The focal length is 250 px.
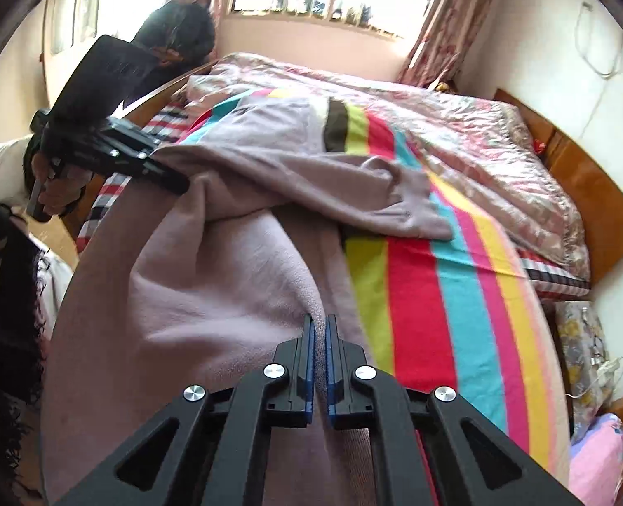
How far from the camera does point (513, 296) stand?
256 mm

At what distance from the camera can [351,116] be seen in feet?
1.501

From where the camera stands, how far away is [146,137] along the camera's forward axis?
0.202m

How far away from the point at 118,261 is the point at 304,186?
0.608 ft

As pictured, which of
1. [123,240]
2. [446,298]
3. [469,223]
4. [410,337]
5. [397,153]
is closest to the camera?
[123,240]

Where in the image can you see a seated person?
[173,32]

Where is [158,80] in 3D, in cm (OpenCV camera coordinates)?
(-84.9, -95.4, 97.0)

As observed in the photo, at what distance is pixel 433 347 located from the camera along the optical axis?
20.2 centimetres

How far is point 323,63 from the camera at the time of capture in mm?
1679

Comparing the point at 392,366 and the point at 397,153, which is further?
the point at 397,153

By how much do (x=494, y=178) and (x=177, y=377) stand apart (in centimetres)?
103.3

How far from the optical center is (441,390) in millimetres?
65

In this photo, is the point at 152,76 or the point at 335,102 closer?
the point at 335,102

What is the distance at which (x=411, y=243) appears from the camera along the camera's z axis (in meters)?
0.278

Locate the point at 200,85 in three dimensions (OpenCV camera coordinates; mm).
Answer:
(-421, -630, 741)

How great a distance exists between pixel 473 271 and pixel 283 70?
141.6 cm

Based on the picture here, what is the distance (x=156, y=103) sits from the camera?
0.691m

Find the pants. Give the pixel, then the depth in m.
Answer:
(194,296), 0.173 m

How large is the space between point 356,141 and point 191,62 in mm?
1400
